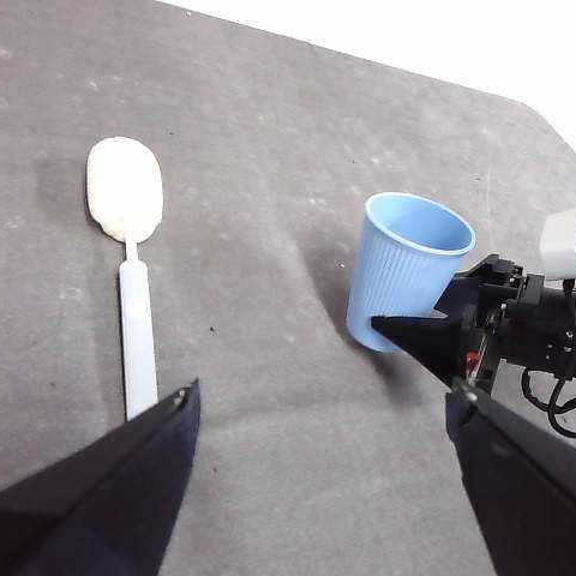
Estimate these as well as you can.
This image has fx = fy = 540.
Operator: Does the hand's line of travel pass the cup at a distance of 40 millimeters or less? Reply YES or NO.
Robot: NO
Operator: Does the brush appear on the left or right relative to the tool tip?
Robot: left
